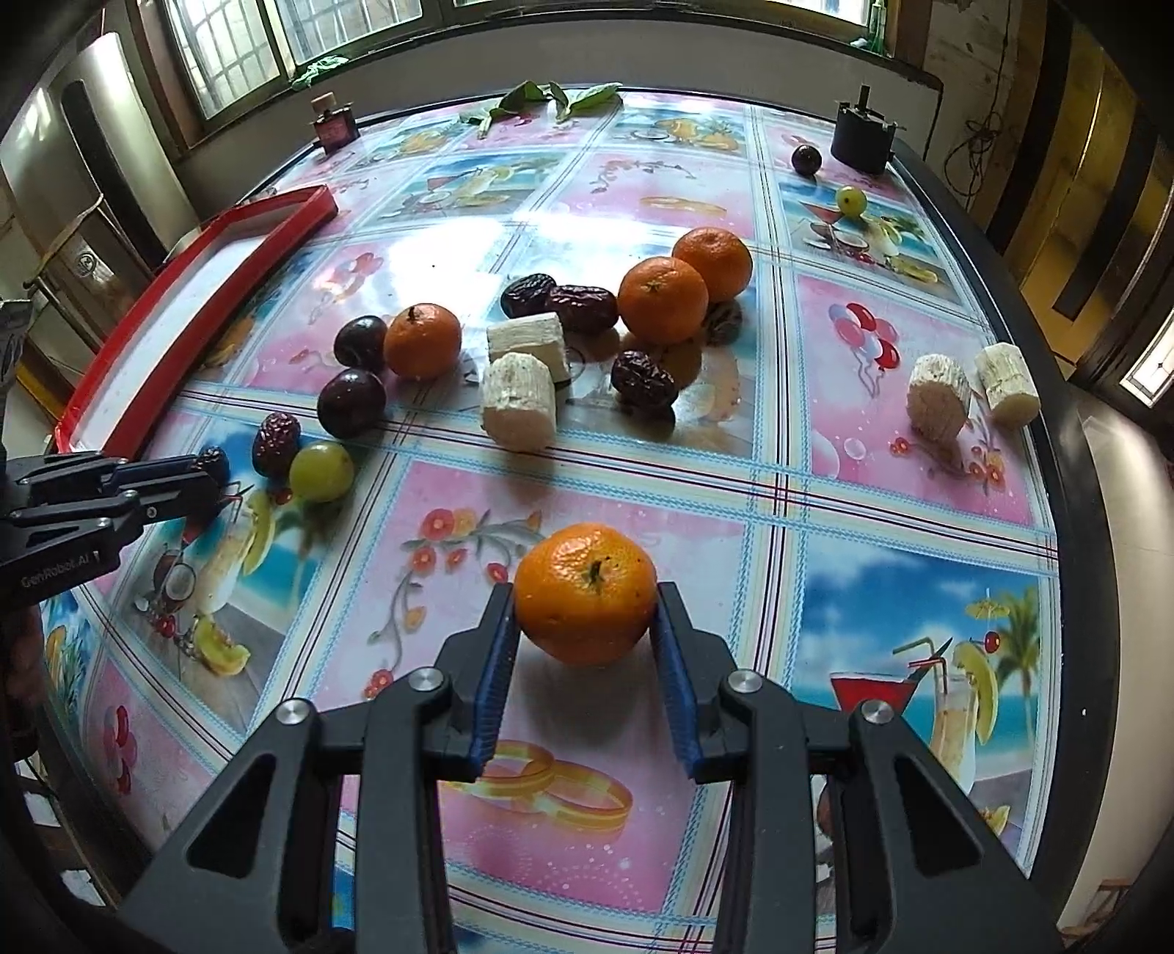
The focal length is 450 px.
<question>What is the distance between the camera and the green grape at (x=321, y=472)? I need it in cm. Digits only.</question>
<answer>14.6</answer>
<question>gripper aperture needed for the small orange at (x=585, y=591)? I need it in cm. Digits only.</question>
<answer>3.5</answer>
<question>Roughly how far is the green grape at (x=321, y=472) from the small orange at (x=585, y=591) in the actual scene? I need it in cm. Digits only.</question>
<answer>11.1</answer>
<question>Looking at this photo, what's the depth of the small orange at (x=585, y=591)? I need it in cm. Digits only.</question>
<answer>9.8</answer>
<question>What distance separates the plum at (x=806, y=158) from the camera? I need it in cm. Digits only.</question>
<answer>25.7</answer>
